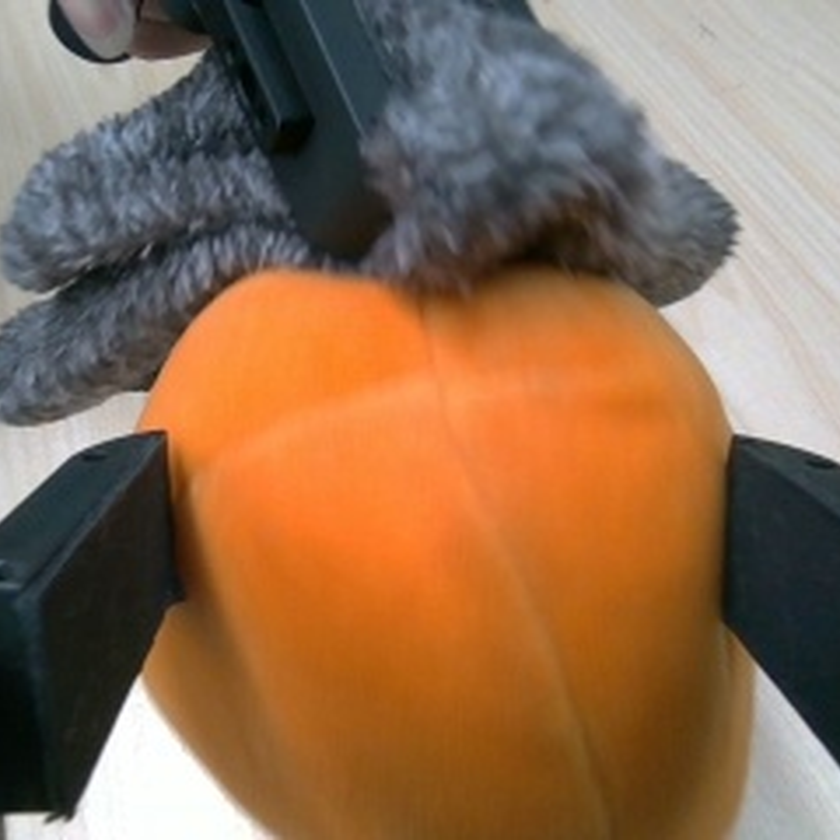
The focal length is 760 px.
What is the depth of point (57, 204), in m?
0.118
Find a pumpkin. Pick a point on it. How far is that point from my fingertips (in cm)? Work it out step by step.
Where the fingertips would meet: pixel (427, 464), depth ≈ 11.2 cm
Pumpkin: pixel (446, 666), depth ≈ 7.7 cm
Ahead = object depth - fingertip depth = 7.7 - 11.2 = -3.5 cm
Right of the fingertips ≈ -0.1 cm
Down from the fingertips ≈ 1.9 cm
Total distance = √(ahead² + right² + down²) = √((-3.5)² + (-0.1)² + 1.9²) = 4.0 cm
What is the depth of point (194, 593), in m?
0.091
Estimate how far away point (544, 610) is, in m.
0.078
